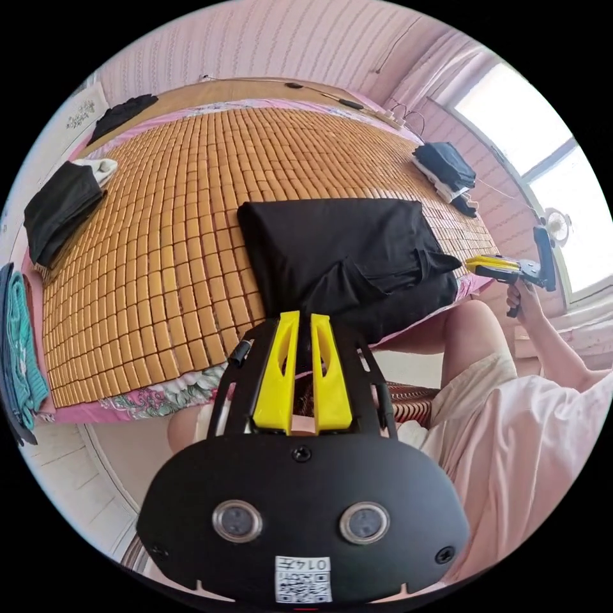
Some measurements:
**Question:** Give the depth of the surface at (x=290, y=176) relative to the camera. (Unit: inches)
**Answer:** 12.8 inches

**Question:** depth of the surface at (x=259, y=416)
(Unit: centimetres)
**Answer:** 6.1 centimetres

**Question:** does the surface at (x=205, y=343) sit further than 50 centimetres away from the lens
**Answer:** no

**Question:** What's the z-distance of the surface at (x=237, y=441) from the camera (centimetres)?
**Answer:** 4.8 centimetres

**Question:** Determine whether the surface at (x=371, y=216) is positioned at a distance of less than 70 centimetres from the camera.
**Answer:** yes

